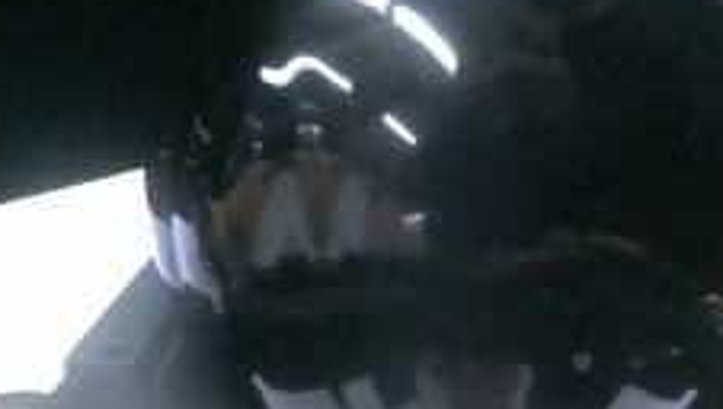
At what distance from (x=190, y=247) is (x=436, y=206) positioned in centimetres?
2.5

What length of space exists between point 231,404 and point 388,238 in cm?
2.9

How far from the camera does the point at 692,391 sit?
62 mm

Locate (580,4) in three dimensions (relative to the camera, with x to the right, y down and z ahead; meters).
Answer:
(0.016, -0.014, 0.051)

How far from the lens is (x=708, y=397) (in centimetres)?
6.5

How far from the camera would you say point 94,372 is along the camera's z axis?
7.0 cm

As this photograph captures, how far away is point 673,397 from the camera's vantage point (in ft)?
0.200

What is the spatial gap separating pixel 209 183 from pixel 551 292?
0.029 metres

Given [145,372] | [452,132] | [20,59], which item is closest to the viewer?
[452,132]

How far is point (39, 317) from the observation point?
0.327 meters

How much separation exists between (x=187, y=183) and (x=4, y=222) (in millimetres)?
411

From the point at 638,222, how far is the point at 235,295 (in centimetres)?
3.4

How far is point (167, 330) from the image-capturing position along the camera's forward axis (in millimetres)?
78

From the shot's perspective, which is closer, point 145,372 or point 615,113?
point 615,113

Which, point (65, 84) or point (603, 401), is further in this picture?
point (65, 84)

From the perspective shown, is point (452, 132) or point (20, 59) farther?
point (20, 59)

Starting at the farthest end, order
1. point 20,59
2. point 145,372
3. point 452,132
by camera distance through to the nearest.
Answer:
point 20,59, point 145,372, point 452,132

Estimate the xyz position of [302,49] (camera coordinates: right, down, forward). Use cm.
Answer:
(-0.4, -1.2, 5.3)

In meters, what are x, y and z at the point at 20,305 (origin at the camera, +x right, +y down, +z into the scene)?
(-0.165, 0.049, 0.338)

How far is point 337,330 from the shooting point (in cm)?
5.7

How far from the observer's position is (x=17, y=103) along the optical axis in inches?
19.08

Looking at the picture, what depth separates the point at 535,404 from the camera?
0.187 ft
